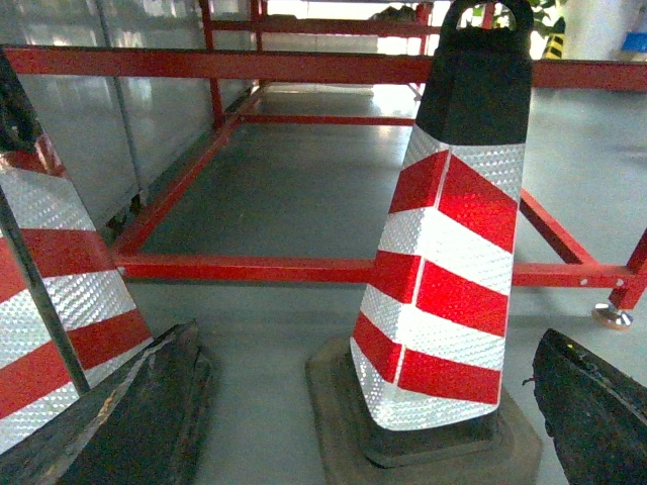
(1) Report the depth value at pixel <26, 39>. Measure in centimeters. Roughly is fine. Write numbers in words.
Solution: eighty-three centimetres
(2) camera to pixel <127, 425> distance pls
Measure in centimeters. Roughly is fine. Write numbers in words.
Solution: seven centimetres
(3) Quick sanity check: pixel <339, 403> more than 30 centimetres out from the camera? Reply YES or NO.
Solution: YES
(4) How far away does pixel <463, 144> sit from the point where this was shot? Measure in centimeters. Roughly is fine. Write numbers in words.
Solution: forty-four centimetres
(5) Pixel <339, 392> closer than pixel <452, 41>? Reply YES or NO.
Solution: NO
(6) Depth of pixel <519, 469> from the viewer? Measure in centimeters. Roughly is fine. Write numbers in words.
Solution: sixty-three centimetres
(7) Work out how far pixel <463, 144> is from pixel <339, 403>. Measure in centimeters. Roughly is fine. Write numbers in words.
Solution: fifty centimetres
